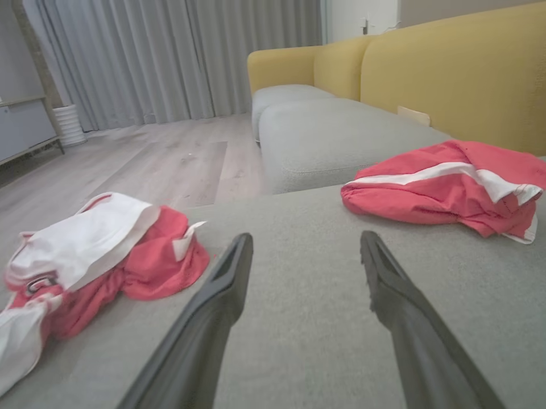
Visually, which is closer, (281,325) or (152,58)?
(281,325)

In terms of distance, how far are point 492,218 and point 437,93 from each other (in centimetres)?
81.2

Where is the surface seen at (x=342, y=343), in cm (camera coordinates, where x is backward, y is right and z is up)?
(-20.7, 5.4, -10.9)

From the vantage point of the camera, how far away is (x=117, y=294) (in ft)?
0.981

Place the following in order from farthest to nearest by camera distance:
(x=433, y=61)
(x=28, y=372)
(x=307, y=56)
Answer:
(x=307, y=56) > (x=433, y=61) > (x=28, y=372)

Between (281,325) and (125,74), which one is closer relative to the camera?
(281,325)

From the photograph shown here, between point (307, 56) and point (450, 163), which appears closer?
point (450, 163)

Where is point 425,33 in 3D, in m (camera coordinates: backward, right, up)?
(-0.974, 0.558, 0.635)

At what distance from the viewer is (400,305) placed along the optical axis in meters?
0.070

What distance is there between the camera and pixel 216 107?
12.131ft

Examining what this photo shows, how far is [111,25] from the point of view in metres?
3.248

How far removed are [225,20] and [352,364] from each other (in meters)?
3.866

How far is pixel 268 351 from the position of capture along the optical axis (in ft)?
0.698

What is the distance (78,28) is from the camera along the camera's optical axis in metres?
3.219

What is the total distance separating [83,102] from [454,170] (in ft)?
13.889

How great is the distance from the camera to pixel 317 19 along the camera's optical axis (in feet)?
11.017

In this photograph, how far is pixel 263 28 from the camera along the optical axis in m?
3.357

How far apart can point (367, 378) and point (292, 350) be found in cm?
5.9

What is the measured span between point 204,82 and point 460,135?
3354mm

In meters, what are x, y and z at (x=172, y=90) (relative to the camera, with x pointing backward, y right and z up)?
(-3.556, -1.205, 1.382)

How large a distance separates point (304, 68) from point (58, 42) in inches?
107.83

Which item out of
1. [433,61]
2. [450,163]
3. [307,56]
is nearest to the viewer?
[450,163]

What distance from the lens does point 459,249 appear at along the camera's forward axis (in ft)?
0.890
